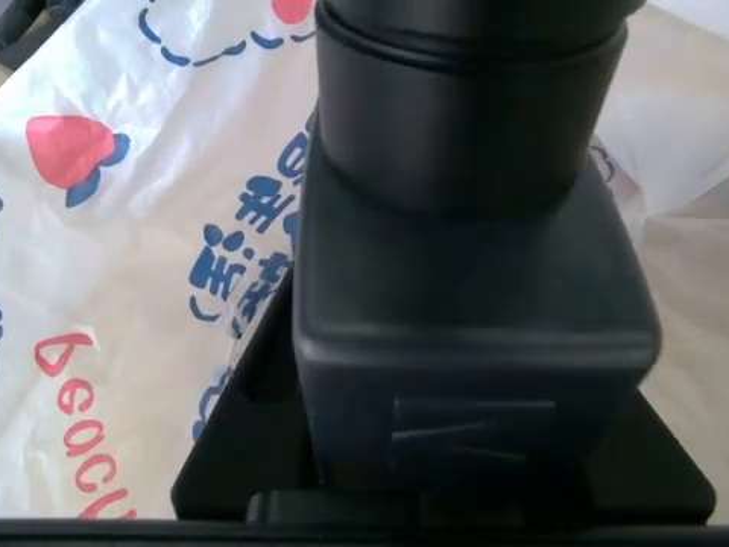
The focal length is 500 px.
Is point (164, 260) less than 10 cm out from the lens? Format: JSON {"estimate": false}
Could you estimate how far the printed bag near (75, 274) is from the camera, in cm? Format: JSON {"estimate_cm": 15.1}
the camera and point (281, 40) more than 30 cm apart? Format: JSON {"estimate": false}
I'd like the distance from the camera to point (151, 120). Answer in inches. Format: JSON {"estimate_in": 5.7}
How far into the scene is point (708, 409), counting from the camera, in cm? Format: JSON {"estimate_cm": 12.2}
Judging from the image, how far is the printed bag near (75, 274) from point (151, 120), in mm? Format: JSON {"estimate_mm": 51}
